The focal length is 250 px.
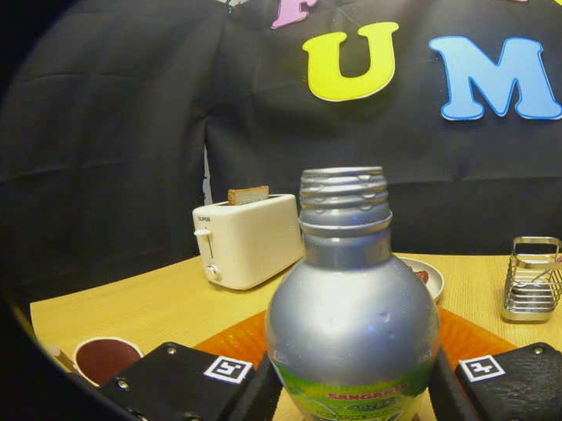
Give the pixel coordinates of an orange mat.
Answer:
[469,340]

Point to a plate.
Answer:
[427, 276]

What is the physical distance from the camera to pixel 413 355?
0.202 feet

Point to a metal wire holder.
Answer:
(533, 280)

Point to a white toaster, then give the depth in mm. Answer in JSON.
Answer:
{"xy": [248, 241], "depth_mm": 450}

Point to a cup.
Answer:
[105,357]

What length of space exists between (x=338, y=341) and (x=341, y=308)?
1.2cm

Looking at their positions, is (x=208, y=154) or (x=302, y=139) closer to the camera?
(x=302, y=139)

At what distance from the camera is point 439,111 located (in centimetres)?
46.6

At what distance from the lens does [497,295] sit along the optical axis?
25.7 centimetres

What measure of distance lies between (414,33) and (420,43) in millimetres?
48

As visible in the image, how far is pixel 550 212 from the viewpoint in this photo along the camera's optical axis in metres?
0.325

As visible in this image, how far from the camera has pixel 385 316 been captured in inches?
2.59

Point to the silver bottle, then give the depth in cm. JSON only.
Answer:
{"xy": [351, 318], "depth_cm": 6.7}

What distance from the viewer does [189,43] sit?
91.2 centimetres

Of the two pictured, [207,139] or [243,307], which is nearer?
[243,307]

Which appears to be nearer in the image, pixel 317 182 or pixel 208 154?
pixel 317 182

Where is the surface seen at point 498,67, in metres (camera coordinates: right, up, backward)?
(0.479, 0.402, -0.340)

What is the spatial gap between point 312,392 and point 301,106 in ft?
2.531

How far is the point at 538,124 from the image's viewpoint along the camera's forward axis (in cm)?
31.2

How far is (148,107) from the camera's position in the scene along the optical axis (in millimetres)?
874

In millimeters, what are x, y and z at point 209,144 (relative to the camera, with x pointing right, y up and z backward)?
(-320, 311, -1035)

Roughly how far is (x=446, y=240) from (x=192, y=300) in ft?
1.900
